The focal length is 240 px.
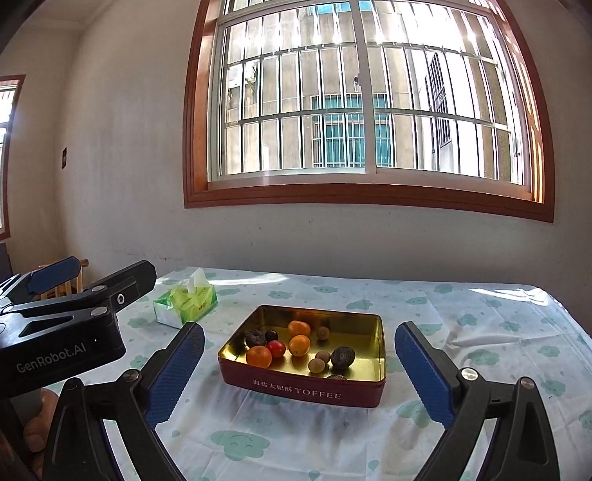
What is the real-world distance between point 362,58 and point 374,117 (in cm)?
27.6

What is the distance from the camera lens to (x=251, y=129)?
106.5 cm

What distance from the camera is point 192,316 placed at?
463 millimetres

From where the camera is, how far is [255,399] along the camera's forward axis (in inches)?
10.93

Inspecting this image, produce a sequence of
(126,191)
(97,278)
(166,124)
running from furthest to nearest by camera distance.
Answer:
(97,278)
(126,191)
(166,124)

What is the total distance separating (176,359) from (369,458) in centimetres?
24.5

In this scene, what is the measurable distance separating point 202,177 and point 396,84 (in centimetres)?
95.5

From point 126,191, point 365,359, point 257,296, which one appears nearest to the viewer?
point 365,359

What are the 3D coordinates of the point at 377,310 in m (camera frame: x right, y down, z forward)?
(0.188, 0.158, 0.514)

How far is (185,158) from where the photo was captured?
931mm

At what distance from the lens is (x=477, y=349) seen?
0.315 metres

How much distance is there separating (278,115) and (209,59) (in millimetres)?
489

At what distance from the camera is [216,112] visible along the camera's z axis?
1.000m

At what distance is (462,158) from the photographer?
0.804 meters

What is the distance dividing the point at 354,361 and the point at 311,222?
54.6 cm

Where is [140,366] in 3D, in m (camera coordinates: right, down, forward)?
(-0.276, 0.215, 0.315)

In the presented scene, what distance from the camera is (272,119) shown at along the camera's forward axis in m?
1.021

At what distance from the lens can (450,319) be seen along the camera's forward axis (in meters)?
0.430

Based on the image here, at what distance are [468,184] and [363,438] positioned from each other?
0.876 metres

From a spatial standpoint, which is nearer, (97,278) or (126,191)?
(126,191)

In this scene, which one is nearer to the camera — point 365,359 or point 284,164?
point 365,359

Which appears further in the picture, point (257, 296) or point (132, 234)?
point (132, 234)

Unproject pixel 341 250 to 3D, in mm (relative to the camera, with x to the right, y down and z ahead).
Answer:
(154, 34, 814)
